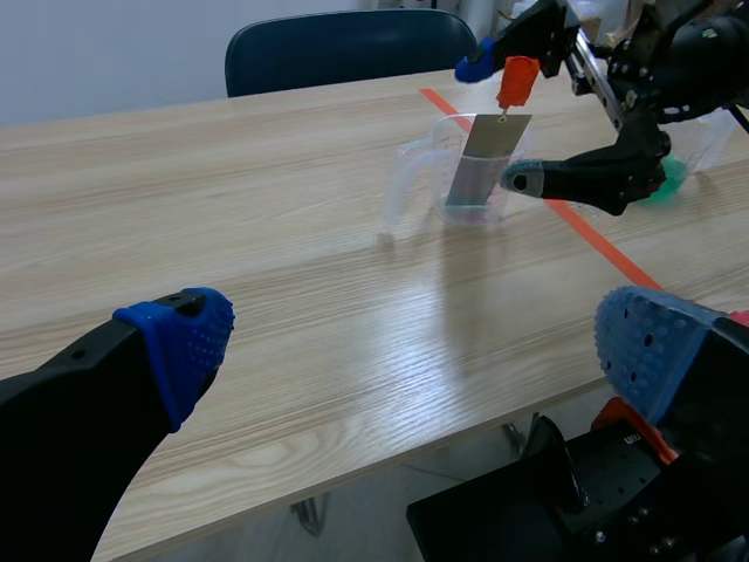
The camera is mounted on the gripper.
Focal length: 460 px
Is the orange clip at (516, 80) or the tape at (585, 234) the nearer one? orange clip
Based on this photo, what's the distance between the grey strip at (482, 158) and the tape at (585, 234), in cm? 14.9
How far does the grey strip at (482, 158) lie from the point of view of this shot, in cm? 39.6
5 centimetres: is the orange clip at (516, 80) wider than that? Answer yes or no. no
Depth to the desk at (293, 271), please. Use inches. 16.4
